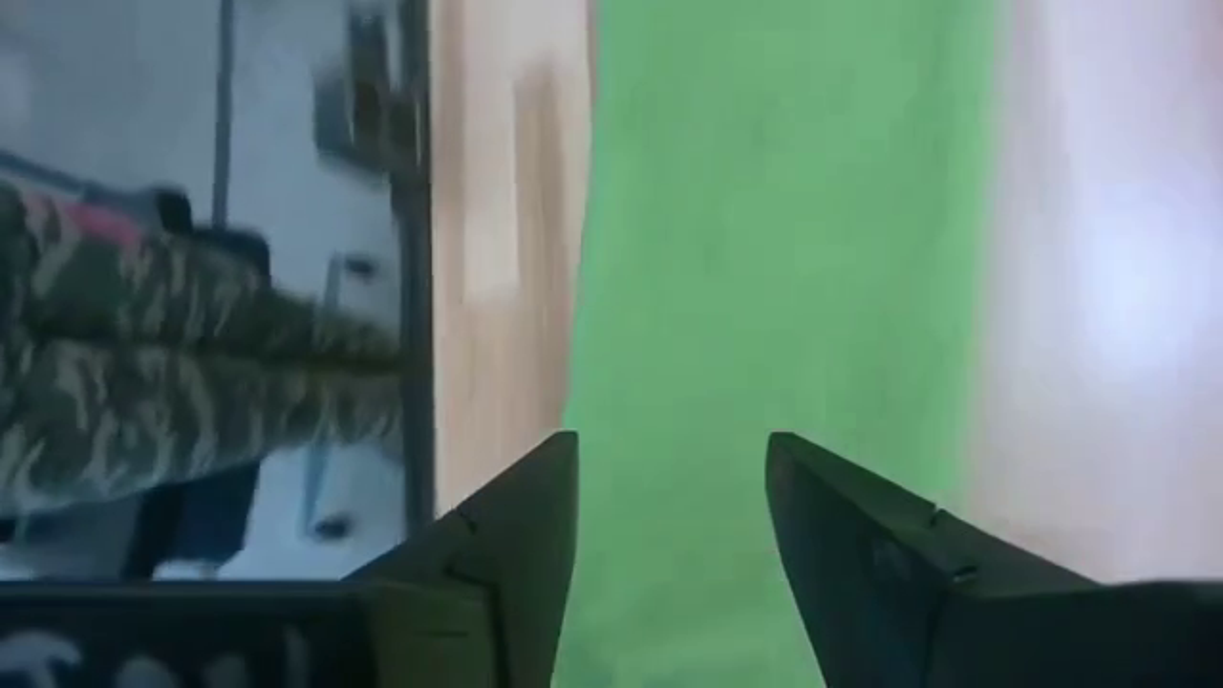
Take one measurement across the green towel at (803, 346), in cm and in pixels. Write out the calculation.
Physical size ≈ 15.8 cm
Endpoints: (576, 327), (970, 360)
Size in the image = sqrt((970 - 576)^2 + (360 - 327)^2) = 395 px
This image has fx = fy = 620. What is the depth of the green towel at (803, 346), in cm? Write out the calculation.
Depth = focal length * physical size / size in the image = 620 * 15.8 / 395 = 24.8 cm
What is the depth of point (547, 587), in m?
0.080
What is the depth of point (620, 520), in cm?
26.5
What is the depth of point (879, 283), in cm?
23.1
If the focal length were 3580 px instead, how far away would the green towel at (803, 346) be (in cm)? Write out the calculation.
Depth = focal length * physical size / size in the image = 3580 * 15.8 / 395 = 143.2 cm
